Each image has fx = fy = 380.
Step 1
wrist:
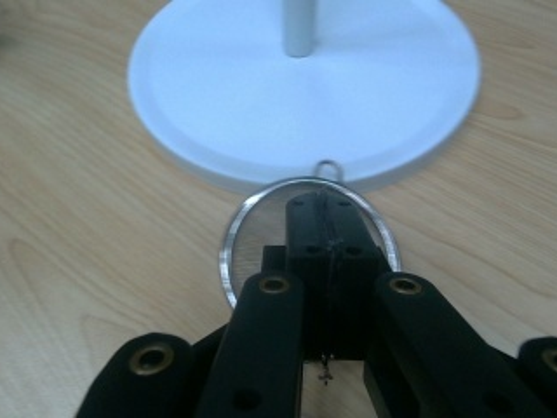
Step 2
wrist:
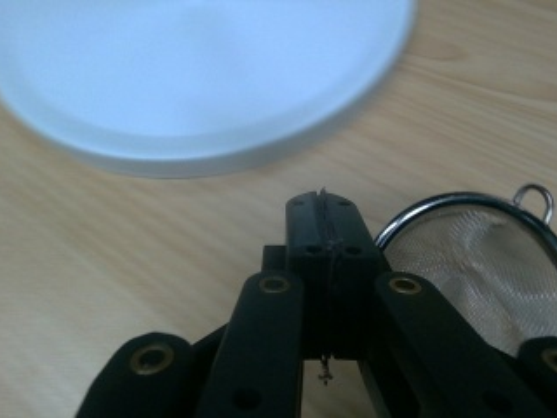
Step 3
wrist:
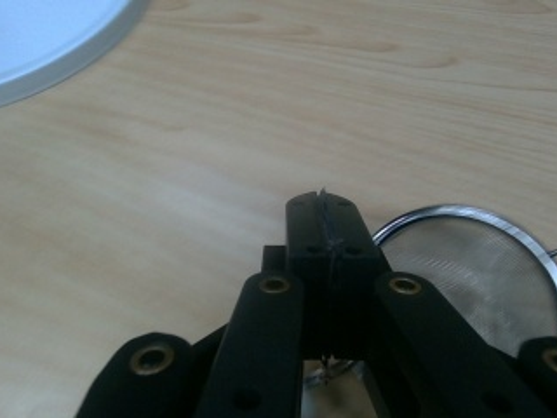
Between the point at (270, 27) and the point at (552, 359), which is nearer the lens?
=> The point at (552, 359)
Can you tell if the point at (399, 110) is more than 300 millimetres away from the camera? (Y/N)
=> N
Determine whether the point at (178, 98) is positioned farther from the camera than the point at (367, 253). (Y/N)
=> Y
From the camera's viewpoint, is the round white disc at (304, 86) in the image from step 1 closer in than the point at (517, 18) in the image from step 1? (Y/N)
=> Y
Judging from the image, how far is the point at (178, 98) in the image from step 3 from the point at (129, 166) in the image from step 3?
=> Approx. 47 millimetres
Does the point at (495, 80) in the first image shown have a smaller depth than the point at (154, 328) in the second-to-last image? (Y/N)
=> N
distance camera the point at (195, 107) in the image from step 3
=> Approx. 197 millimetres
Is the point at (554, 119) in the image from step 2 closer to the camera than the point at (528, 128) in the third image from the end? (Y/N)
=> Y
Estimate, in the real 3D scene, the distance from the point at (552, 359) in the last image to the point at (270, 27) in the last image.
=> Approx. 221 millimetres
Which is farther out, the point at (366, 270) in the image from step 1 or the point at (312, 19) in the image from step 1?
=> The point at (312, 19) in the image from step 1
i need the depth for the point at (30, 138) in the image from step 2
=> Approx. 164 millimetres
